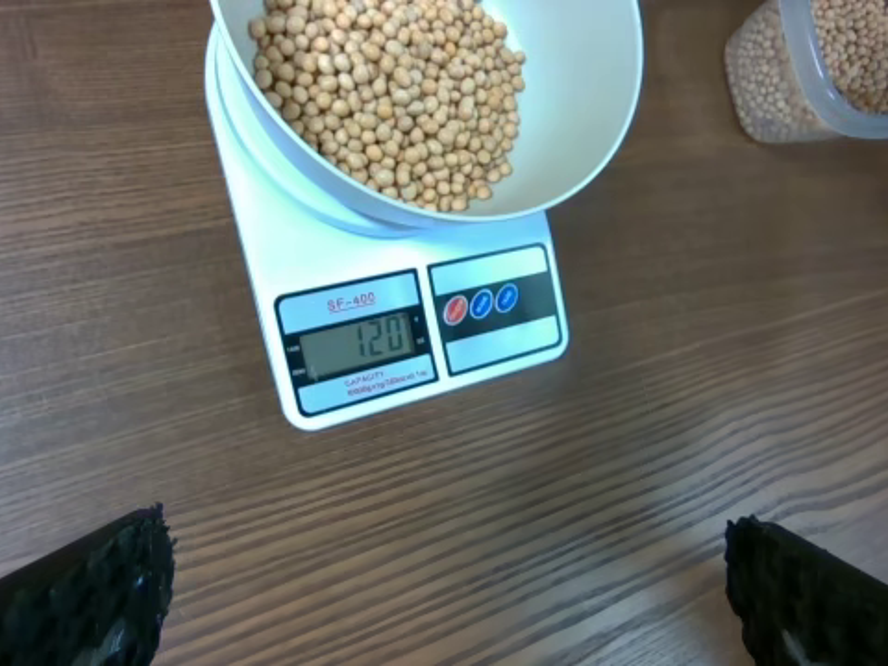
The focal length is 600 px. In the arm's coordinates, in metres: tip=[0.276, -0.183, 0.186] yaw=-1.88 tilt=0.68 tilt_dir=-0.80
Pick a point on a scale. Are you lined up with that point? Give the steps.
Scale: at (407, 313)
Going straight down, the gripper lands at: (306, 457)
Error right in the image ≈ 0.041 m
Error up in the image ≈ 0.068 m
Image right, in the arm's axes = (cos(yaw), sin(yaw)) = (cos(-1.88), sin(-1.88)) = (-0.304, -0.953)
Image up, in the arm's axes = (-sin(yaw), cos(yaw)) = (0.953, -0.304)
Move = error right * image right + error up * image up = 0.041 * (-0.304, -0.953) + 0.068 * (0.953, -0.304) = (0.052, -0.060) m
New position = tip + move = (0.276, -0.183) + (0.052, -0.060) = (0.328, -0.243) m
Distance to move = sqrt(0.052^2 + (-0.060)^2) = 0.079 m
Lined up (within 0.02 m)? 0.079 >= 0.02, so no
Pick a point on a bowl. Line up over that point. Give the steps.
Bowl: at (579, 36)
Going straight down, the gripper lands at: (306, 457)
Error right in the image ≈ 0.101 m
Error up in the image ≈ 0.190 m
Image right, in the arm's axes = (cos(yaw), sin(yaw)) = (cos(-1.88), sin(-1.88)) = (-0.304, -0.953)
Image up, in the arm's axes = (-sin(yaw), cos(yaw)) = (0.953, -0.304)
Move = error right * image right + error up * image up = 0.101 * (-0.304, -0.953) + 0.190 * (0.953, -0.304) = (0.150, -0.154) m
New position = tip + move = (0.276, -0.183) + (0.150, -0.154) = (0.426, -0.337) m
Distance to move = sqrt(0.150^2 + (-0.154)^2) = 0.215 m
Already lined up (within 0.02 m)? 0.215 >= 0.02, so no
